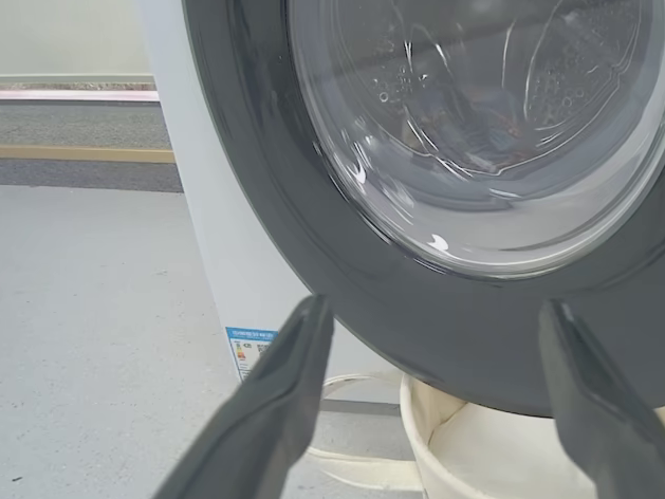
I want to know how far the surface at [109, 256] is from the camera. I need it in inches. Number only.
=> 48.3
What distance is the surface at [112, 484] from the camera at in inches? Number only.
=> 27.8
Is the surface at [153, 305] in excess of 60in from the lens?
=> no
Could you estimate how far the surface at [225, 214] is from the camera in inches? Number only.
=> 23.1
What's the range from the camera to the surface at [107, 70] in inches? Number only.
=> 63.8
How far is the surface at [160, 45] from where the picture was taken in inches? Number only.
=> 19.6
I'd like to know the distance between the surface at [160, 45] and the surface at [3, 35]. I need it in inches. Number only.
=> 56.2
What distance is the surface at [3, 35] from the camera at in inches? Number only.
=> 64.6
